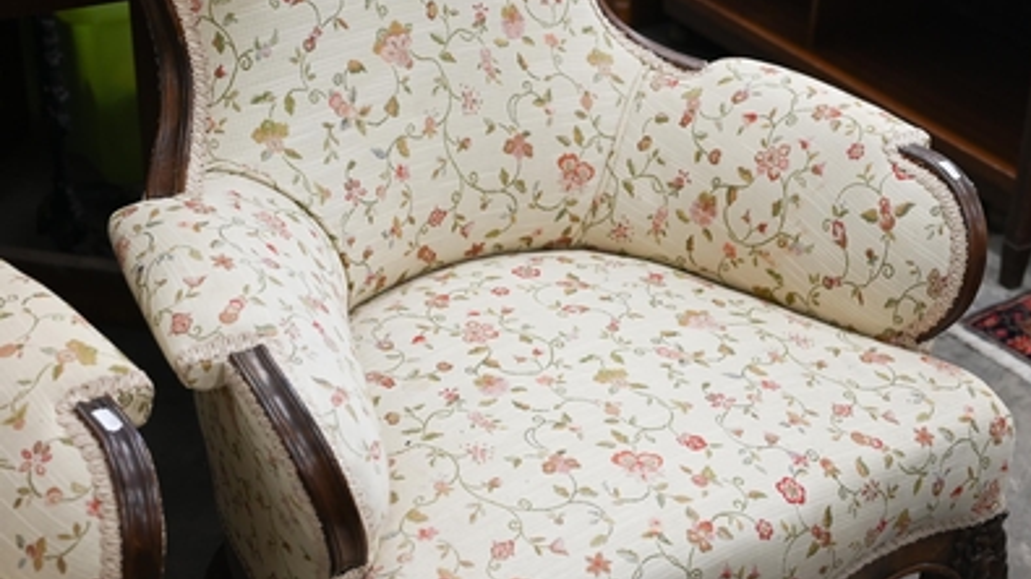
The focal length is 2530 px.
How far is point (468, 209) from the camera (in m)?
2.32
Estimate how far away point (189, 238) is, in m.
2.02
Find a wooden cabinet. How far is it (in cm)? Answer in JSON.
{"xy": [995, 53], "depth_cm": 352.1}
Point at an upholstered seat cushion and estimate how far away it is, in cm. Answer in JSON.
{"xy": [619, 486], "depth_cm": 205.4}
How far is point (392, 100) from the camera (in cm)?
224.3
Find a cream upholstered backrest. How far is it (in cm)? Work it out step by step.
Pixel: (405, 95)
Endpoints: (191, 53), (614, 136)
Size in the image = √((614 − 191)² + (136 − 53)²) = 431 px
Physical size ≈ 38.6 cm
Depth = focal length × physical size / size in the image = 2530 × 38.6 / 431 = 226.6 cm
